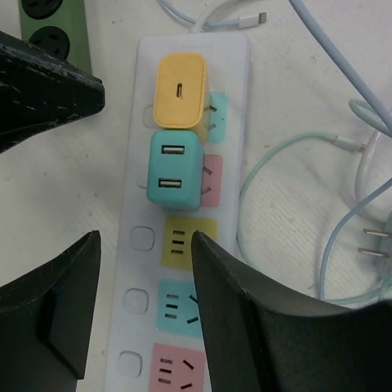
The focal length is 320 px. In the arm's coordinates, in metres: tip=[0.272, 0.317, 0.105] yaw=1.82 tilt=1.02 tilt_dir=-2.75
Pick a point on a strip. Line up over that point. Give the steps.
Strip: pixel (184, 328)
Spot straight below the gripper: (169, 240)
Gap right in the image ≈ 0.009 m
Gap up in the image ≈ -0.056 m
Image right, in the arm's axes = (cos(yaw), sin(yaw)) = (cos(1.82), sin(1.82)) = (-0.247, 0.969)
Image up, in the arm's axes = (-sin(yaw), cos(yaw)) = (-0.969, -0.247)
Move = gap right * image right + gap up * image up = 0.009 * (-0.247, 0.969) + (-0.056) * (-0.969, -0.247) = (0.052, 0.023) m
New position = tip + move = (0.272, 0.317) + (0.052, 0.023) = (0.324, 0.340) m
Distance to move = sqrt(0.052^2 + 0.023^2) = 0.057 m
Lined up before the move (within 0.02 m)? 0.057 >= 0.02, so no
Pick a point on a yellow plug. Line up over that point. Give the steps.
Yellow plug: pixel (180, 91)
Spot straight below the gripper: (169, 240)
Gap right in the image ≈ 0.016 m
Gap up in the image ≈ 0.079 m
Image right, in the arm's axes = (cos(yaw), sin(yaw)) = (cos(1.82), sin(1.82)) = (-0.247, 0.969)
Image up, in the arm's axes = (-sin(yaw), cos(yaw)) = (-0.969, -0.247)
Move = gap right * image right + gap up * image up = 0.016 * (-0.247, 0.969) + 0.079 * (-0.969, -0.247) = (-0.081, -0.004) m
New position = tip + move = (0.272, 0.317) + (-0.081, -0.004) = (0.191, 0.313) m
Distance to move = sqrt((-0.081)^2 + (-0.004)^2) = 0.081 m
Lined up before the move (within 0.02 m)? 0.081 >= 0.02, so no
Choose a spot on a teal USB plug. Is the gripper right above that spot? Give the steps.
Teal USB plug: pixel (174, 171)
Spot straight below the gripper: (169, 240)
Gap right in the image ≈ 0.011 m
Gap up in the image ≈ 0.035 m
Image right, in the arm's axes = (cos(yaw), sin(yaw)) = (cos(1.82), sin(1.82)) = (-0.247, 0.969)
Image up, in the arm's axes = (-sin(yaw), cos(yaw)) = (-0.969, -0.247)
Move = gap right * image right + gap up * image up = 0.011 * (-0.247, 0.969) + 0.035 * (-0.969, -0.247) = (-0.037, 0.002) m
New position = tip + move = (0.272, 0.317) + (-0.037, 0.002) = (0.235, 0.319) m
Distance to move = sqrt((-0.037)^2 + 0.002^2) = 0.037 m
Lined up (within 0.02 m)? 0.037 >= 0.02, so no
